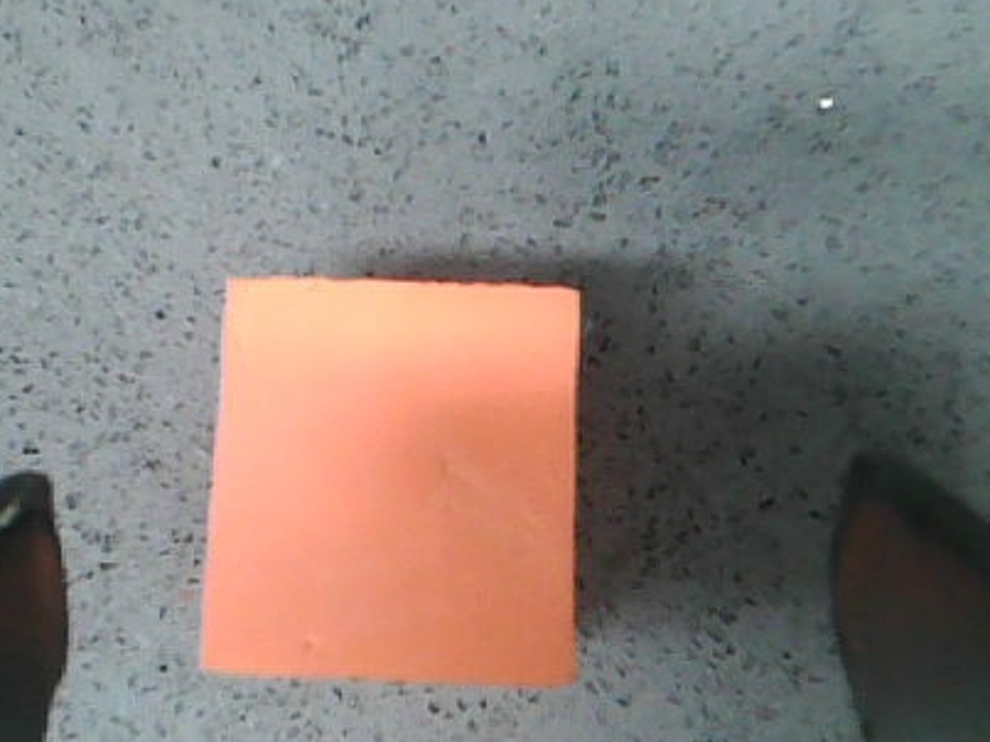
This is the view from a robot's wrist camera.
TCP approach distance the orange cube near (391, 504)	3 in
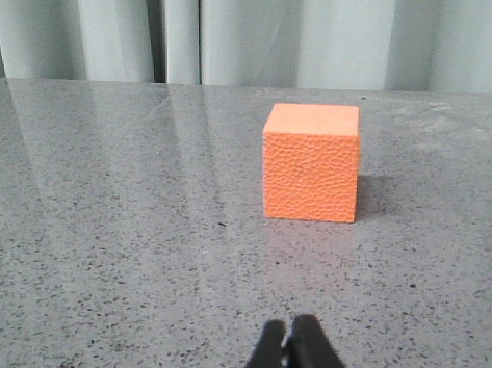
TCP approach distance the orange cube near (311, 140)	8 in
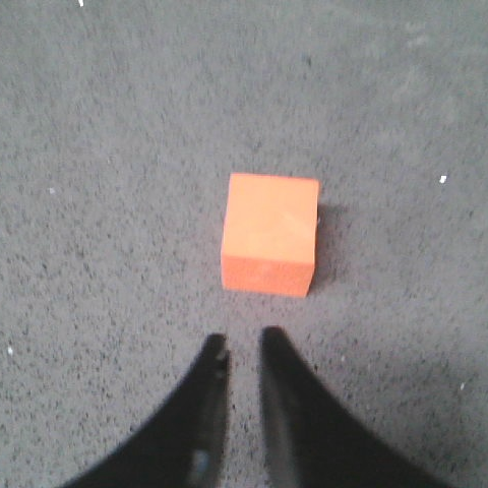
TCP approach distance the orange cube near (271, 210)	8 in
